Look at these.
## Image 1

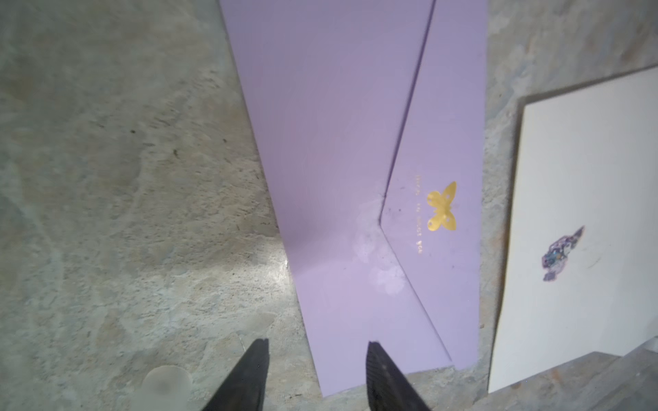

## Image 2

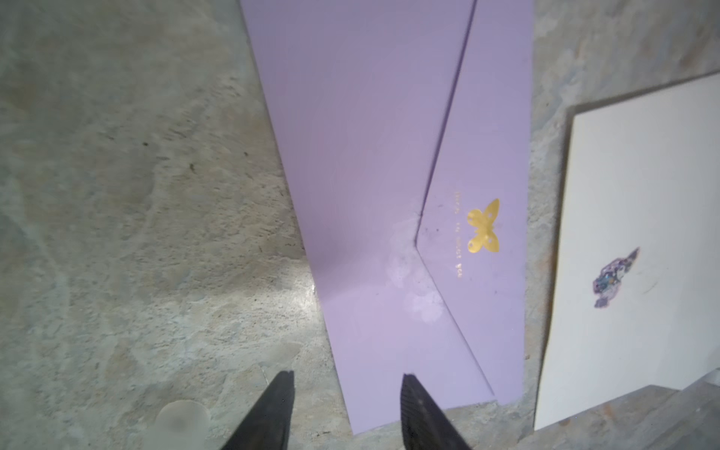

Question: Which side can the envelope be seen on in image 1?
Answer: right

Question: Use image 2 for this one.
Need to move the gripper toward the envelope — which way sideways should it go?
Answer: right

